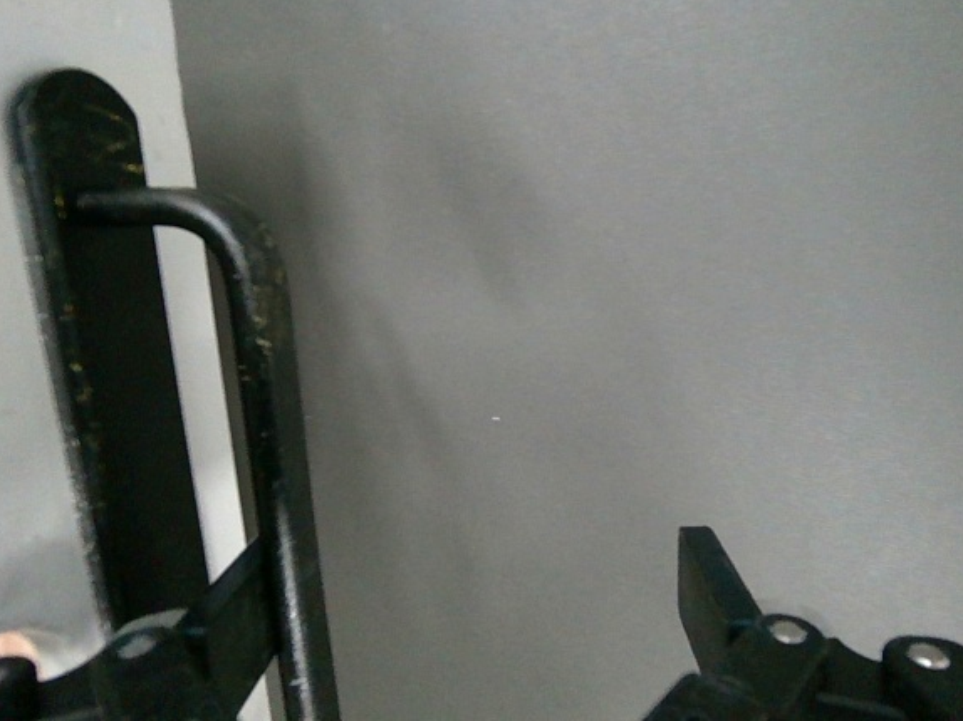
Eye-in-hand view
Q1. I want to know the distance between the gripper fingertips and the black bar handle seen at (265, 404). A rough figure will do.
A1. Around 3 inches

